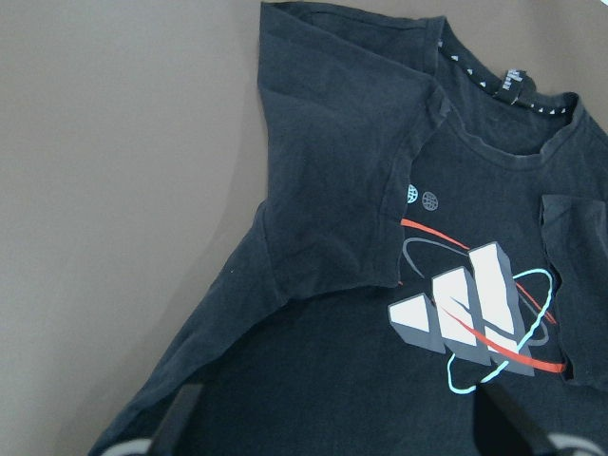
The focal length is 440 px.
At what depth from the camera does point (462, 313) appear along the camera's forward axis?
1.272 feet

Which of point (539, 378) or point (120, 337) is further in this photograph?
point (539, 378)

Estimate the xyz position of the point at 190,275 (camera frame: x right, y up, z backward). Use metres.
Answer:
(-0.083, -0.034, -0.309)

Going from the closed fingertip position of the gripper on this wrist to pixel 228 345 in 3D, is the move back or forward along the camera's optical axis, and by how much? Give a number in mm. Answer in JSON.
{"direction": "forward", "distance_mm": 134}

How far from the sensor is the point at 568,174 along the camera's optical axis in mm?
475

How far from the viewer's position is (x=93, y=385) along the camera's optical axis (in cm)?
27.6

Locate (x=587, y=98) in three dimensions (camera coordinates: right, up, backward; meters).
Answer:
(0.332, 0.153, -0.520)

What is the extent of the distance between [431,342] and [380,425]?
0.08 meters

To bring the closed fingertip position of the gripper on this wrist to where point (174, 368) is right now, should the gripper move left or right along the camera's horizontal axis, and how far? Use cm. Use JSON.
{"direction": "left", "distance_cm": 9.6}

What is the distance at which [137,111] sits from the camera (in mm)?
313

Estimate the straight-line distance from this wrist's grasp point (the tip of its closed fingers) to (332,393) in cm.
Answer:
18.2

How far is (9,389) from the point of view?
10.19 inches

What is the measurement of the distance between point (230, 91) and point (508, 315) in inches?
12.49

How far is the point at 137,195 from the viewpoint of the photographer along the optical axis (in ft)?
1.00

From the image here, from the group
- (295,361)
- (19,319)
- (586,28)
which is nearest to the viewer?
(19,319)

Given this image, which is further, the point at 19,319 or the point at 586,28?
the point at 586,28

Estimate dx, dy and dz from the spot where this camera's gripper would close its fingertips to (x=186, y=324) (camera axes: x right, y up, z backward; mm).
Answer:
(-93, -6, -132)

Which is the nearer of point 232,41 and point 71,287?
point 71,287

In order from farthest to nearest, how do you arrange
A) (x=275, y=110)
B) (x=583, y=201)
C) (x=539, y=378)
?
(x=583, y=201) → (x=539, y=378) → (x=275, y=110)

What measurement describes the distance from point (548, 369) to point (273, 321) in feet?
0.91

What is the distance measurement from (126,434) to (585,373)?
403 mm

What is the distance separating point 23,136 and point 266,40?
18.8 cm

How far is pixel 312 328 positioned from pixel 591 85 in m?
0.46

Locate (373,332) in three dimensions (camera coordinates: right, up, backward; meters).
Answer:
(0.053, -0.084, -0.352)

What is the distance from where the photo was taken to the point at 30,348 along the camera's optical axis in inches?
10.48

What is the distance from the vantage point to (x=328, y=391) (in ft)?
1.08

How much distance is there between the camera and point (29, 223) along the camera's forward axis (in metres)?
0.28
